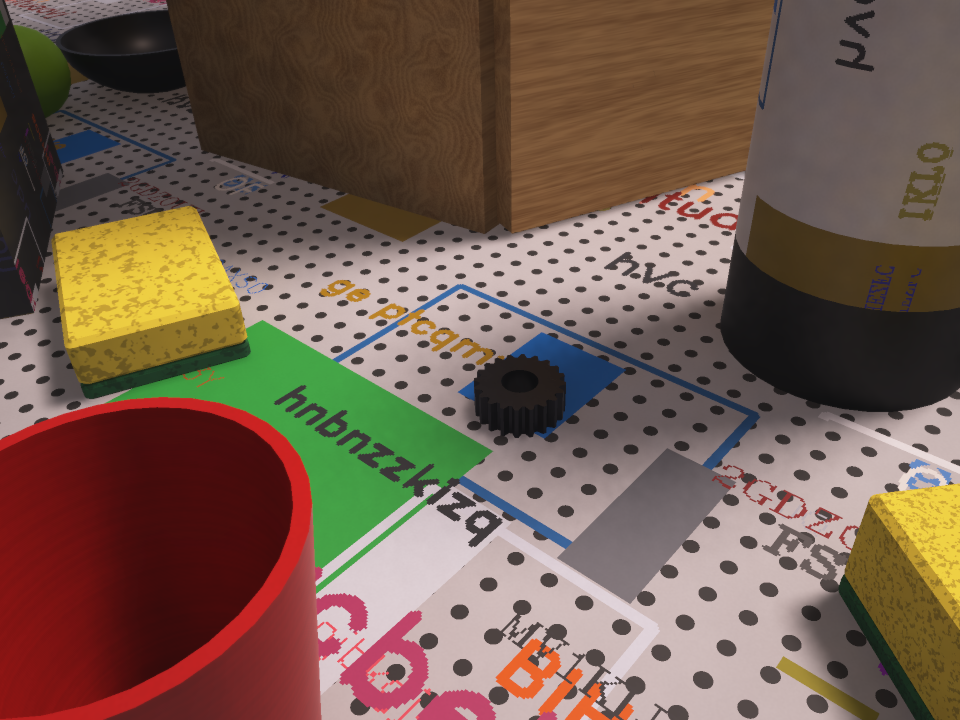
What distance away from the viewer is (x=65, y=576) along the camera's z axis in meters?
0.161

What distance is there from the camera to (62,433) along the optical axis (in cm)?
15.1

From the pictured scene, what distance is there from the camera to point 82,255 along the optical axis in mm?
332

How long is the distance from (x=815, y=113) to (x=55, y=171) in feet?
1.254

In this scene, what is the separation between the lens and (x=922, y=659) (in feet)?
0.609

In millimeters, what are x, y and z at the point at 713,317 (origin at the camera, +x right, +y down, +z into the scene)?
(92, -17, 329)

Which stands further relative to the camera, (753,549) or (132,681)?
(753,549)

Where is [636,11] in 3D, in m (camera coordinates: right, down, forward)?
(0.066, -0.148, 0.354)

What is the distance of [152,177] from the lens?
0.455 m

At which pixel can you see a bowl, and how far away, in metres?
(126, 40), 0.610 metres

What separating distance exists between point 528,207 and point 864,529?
221mm

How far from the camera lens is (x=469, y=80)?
1.153ft

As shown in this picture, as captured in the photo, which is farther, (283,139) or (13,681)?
(283,139)

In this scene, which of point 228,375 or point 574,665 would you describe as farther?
point 228,375

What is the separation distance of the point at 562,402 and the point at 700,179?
199 millimetres

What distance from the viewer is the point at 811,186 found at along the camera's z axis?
0.250 m

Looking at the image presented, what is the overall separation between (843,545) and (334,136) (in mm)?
300

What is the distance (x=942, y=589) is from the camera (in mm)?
178
